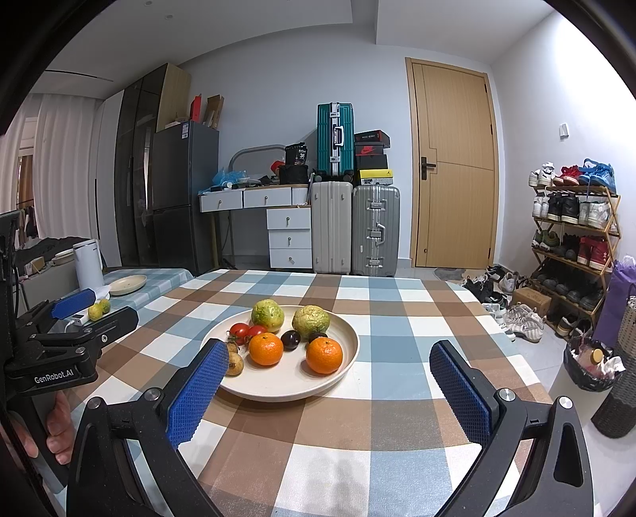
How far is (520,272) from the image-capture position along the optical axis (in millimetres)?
2007

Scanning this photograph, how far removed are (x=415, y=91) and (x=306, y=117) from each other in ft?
4.422

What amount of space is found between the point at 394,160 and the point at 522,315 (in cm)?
202.2

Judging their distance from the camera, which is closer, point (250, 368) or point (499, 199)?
point (250, 368)

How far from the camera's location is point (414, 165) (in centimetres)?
238.3

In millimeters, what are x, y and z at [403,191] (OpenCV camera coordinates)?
(813, -916, 2480)

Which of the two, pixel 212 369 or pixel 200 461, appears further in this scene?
pixel 200 461

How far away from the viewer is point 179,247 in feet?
7.086

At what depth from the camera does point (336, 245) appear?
78.30 inches

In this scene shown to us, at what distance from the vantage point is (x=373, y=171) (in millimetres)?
1994

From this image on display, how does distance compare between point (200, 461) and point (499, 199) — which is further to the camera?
point (499, 199)

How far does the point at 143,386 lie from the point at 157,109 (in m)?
3.201

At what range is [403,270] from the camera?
8.190 feet

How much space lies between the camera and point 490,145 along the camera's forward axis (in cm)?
219.3

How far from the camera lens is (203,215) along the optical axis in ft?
7.299

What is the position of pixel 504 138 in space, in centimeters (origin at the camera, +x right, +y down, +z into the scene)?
(220.0, -171.4, 211.7)

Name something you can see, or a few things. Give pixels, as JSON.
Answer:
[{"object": "plate", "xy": [342, 372]}]

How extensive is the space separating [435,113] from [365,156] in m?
1.224
